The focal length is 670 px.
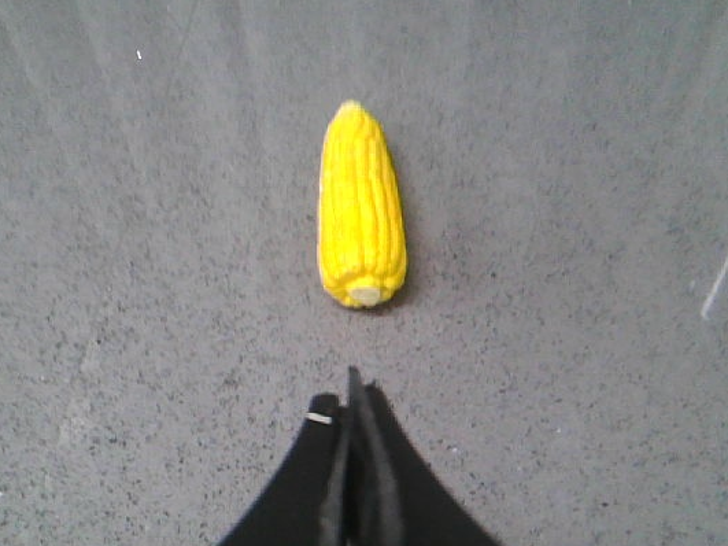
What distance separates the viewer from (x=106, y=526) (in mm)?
314

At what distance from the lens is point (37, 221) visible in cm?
44.9

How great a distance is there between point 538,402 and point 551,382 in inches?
0.62

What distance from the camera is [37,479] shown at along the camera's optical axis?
1.079ft

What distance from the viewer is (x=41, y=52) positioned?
600 millimetres

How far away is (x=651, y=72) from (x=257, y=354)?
41.0 centimetres

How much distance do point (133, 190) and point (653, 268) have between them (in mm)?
347

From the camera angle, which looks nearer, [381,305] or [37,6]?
[381,305]

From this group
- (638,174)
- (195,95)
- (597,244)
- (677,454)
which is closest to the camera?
(677,454)

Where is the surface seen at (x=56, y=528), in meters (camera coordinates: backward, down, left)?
(-0.313, 0.118, 0.142)

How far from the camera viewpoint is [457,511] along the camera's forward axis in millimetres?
78

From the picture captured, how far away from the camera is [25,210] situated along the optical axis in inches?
17.97

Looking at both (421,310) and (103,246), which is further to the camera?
(103,246)

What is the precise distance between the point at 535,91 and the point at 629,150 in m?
0.095

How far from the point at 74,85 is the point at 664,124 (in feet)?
1.557

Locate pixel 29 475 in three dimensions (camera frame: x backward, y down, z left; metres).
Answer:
(-0.330, 0.099, 0.164)

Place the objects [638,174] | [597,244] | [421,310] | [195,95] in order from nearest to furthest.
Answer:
[421,310], [597,244], [638,174], [195,95]

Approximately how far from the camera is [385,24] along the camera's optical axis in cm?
62.9

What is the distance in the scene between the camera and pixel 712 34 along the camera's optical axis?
60.6 cm

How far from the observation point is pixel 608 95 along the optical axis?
0.545 metres

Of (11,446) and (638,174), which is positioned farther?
(638,174)

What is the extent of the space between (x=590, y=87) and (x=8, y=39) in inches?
20.49

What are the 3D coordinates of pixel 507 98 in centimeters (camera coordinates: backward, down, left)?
(-54.5, -14.0, -11.5)
